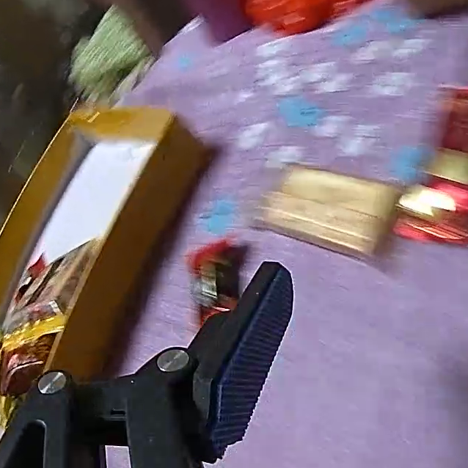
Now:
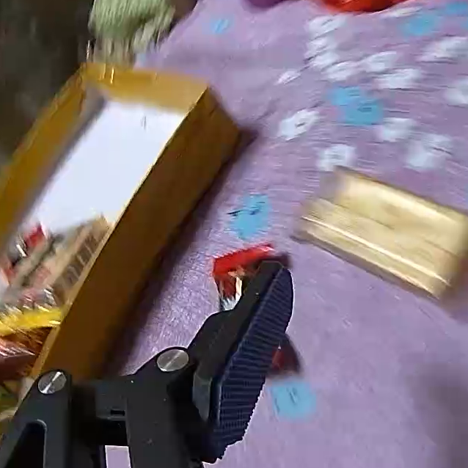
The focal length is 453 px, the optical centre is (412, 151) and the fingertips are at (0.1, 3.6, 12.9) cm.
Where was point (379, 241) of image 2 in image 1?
[319, 217]
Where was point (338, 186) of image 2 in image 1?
[286, 179]
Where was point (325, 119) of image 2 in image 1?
[274, 127]
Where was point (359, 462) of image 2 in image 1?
[315, 411]
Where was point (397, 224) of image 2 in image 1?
[332, 200]
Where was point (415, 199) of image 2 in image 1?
[347, 178]
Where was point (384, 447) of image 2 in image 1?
[335, 396]
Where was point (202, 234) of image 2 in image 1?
[180, 238]
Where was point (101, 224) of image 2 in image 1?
[94, 242]
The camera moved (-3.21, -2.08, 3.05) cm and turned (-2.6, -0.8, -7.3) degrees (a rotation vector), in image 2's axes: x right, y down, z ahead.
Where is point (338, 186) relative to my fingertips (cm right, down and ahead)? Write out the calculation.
In image 1: (286, 179)
Lens distortion: too large to triangulate
Depth ≈ 20.6 cm
Right of the camera = (x − centre x) × depth ÷ focal length = (338 − 412) × 20.6 ÷ 453 = -3.4 cm
Down from the camera = (y − centre y) × depth ÷ focal length = (186 − 151) × 20.6 ÷ 453 = 1.6 cm
From the fingertips = (right, down, depth) − fingertips = (-3.4, 1.6, 20.6) − (0.1, 3.6, 12.9) = (-3.5, -2.0, 7.7) cm
Between the fingers? no
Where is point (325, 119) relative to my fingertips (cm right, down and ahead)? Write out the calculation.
In image 1: (274, 127)
Lens distortion: too large to triangulate
Depth ≈ 25.3 cm
Right of the camera = (x − centre x) × depth ÷ focal length = (325 − 412) × 25.3 ÷ 453 = -4.9 cm
Down from the camera = (y − centre y) × depth ÷ focal length = (119 − 151) × 25.3 ÷ 453 = -1.8 cm
From the fingertips = (right, down, depth) − fingertips = (-4.9, -1.8, 25.3) − (0.1, 3.6, 12.9) = (-5.0, -5.4, 12.4) cm
Between the fingers? no
